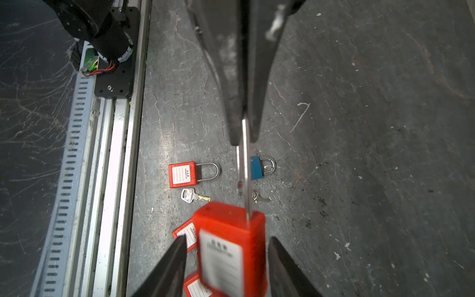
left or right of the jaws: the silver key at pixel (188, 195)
left
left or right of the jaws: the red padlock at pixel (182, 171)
left
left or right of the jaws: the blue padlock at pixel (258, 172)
right
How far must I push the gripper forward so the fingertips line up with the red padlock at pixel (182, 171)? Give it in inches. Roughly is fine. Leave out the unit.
7
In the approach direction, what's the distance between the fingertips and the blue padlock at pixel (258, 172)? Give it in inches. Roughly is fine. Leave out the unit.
7
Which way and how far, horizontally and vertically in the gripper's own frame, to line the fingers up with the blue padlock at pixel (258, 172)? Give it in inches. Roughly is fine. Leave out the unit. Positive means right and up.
(2, -3)
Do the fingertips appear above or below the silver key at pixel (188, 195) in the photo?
Below
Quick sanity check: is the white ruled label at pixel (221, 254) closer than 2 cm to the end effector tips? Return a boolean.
True
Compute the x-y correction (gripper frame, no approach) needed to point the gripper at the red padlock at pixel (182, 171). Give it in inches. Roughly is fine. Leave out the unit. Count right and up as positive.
(-3, -3)
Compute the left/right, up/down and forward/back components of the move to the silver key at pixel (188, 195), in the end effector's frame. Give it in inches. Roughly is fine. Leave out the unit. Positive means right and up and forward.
(-3, -5, 7)
